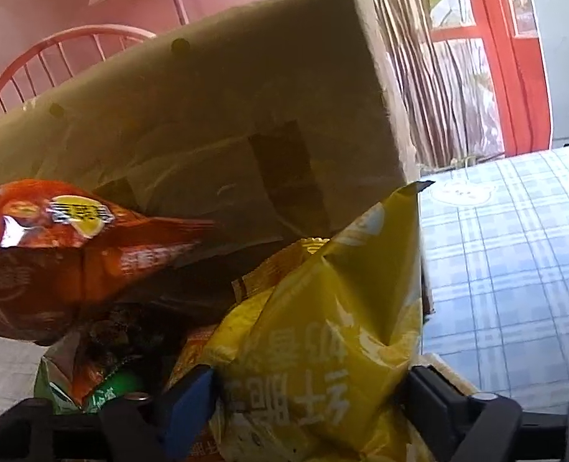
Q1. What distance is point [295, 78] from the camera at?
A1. The depth is 22.8 cm.

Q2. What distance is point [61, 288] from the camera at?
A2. The depth is 20.1 cm.

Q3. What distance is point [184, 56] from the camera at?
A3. The depth is 22.8 cm.

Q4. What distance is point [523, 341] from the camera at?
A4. The depth is 24.7 cm.

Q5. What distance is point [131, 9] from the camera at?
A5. The depth is 56.0 cm.

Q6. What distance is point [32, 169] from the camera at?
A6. The depth is 28.2 cm.

